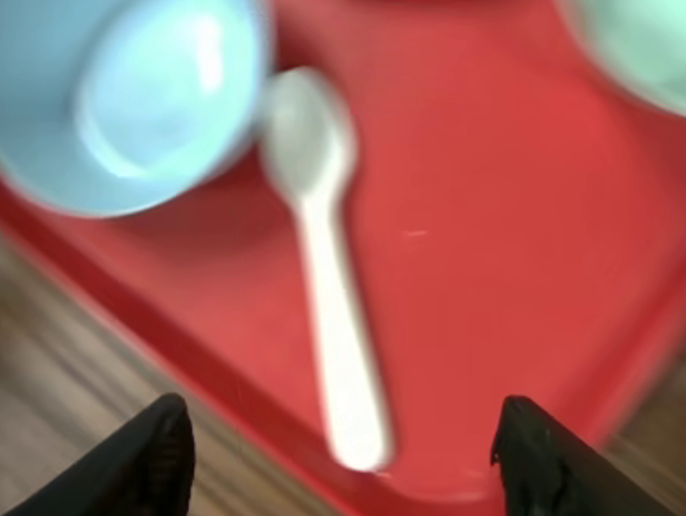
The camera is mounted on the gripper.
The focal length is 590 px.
* **the pale blue bowl located at column 118, row 28 approach depth from the gripper tips (mm):** 196
* **required lateral move for the pale blue bowl located at column 118, row 28:** left
* **vertical error from the tool axis to the pale blue bowl located at column 118, row 28, wrist view (mm; positive means down):** -36
